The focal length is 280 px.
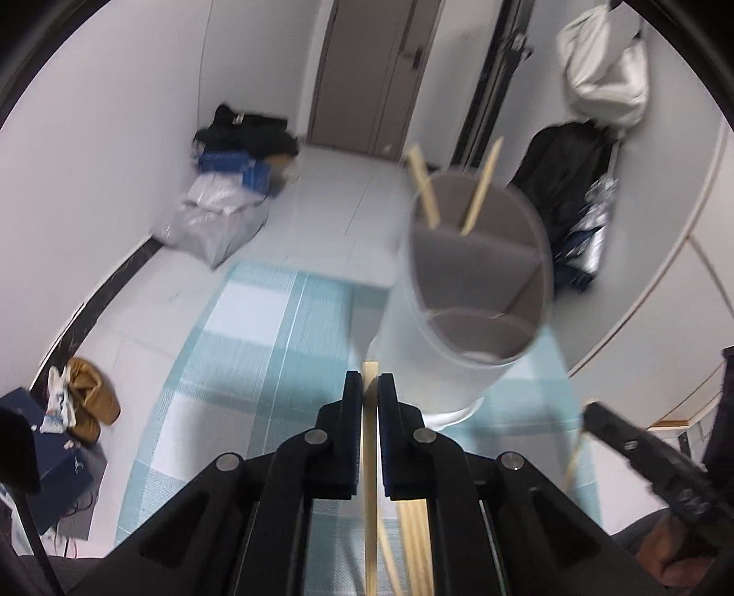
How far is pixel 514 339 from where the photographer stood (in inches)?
7.24

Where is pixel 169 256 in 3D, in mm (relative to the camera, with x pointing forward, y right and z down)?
(909, -779, -227)

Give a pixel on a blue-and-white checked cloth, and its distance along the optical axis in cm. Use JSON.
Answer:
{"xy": [257, 330], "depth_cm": 27.4}

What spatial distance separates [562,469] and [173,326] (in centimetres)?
95.5

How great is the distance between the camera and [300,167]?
1.76 metres

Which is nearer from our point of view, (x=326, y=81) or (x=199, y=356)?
(x=199, y=356)

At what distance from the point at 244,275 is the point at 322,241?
87.8cm

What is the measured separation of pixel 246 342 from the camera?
0.26 metres

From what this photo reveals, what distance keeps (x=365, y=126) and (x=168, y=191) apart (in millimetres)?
1825

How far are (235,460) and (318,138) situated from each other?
2.71 meters

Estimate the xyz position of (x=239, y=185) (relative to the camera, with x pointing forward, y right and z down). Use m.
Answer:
(1.052, -0.553, -0.556)

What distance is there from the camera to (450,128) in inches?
76.41

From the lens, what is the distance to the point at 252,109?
1267 millimetres

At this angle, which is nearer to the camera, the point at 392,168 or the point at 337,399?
the point at 337,399

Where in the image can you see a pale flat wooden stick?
[369, 459]

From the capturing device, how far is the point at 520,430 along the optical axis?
25.2 centimetres

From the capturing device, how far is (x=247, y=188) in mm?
1092

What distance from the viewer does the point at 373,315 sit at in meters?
0.33

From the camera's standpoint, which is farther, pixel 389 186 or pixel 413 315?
pixel 389 186
